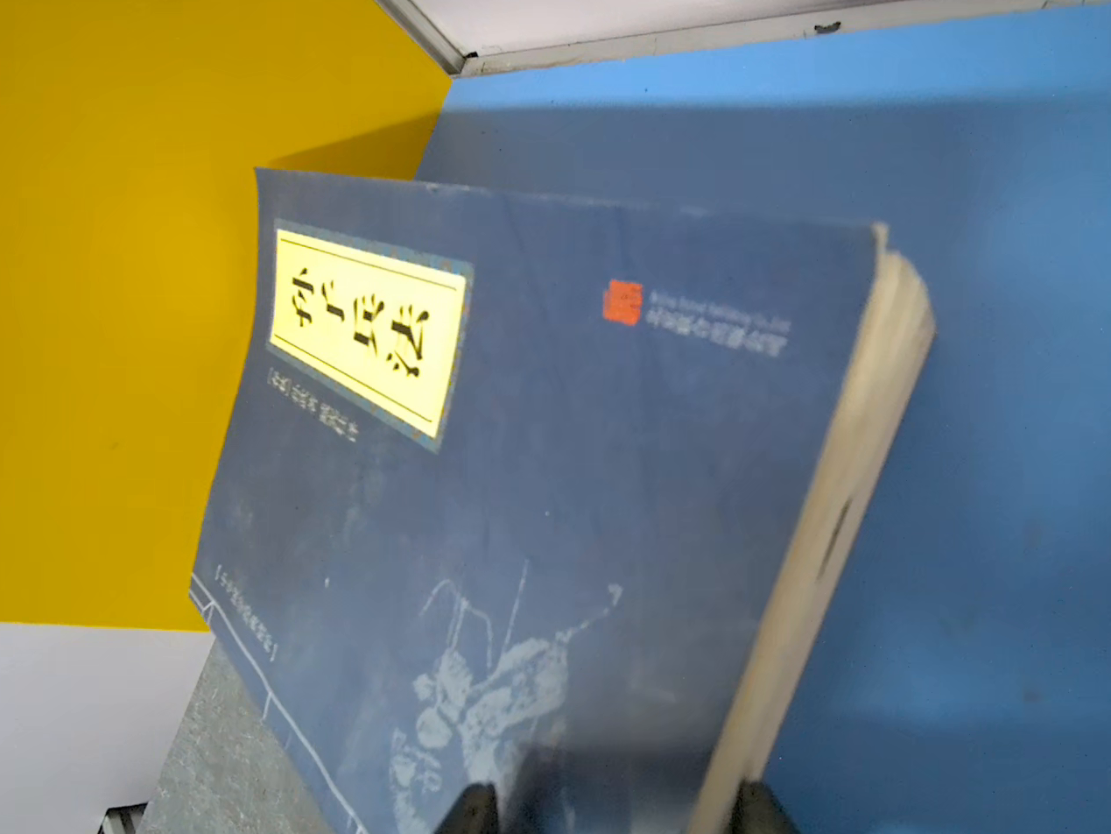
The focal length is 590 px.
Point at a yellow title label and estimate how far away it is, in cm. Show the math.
Pixel: (367, 318)
Endpoints: (344, 387), (378, 254)
Span in pixels = sqrt((378 - 344)^2 + (387 - 254)^2) = 137 px
Physical span ≈ 3.1 cm
Depth = focal length * physical span / span in pixels = 590 * 3.1 / 137 = 13.4 cm
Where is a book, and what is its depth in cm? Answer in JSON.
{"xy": [565, 420], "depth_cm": 9.5}
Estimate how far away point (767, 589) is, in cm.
7.0
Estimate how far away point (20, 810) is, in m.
0.51
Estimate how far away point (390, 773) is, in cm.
11.9
